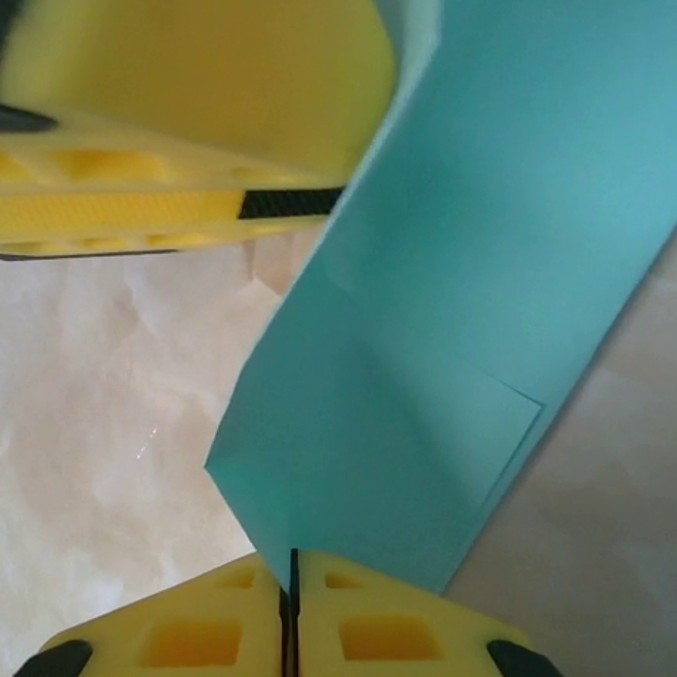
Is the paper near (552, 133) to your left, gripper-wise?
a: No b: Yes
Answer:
a
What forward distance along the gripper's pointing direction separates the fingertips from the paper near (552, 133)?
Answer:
2.0 cm
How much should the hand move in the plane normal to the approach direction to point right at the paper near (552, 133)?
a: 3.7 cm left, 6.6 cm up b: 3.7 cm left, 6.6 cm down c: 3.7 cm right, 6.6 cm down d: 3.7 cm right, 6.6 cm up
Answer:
d
